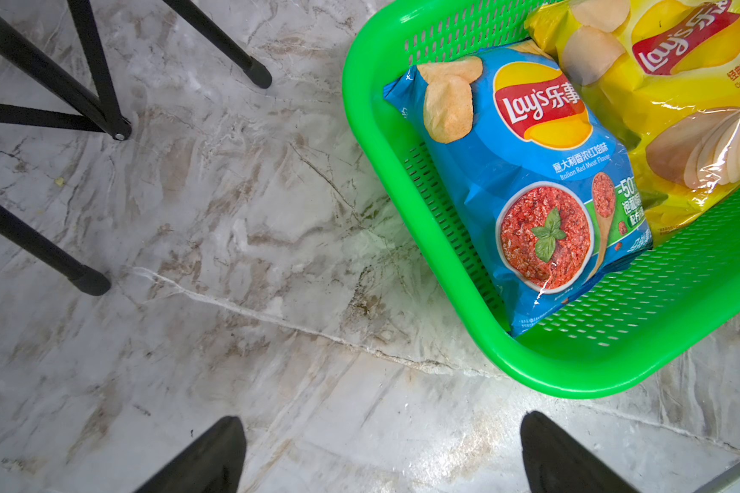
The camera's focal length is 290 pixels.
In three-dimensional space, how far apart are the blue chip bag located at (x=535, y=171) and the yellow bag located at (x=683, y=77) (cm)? 12.5
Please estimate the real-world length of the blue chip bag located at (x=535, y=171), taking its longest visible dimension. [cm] 17.7
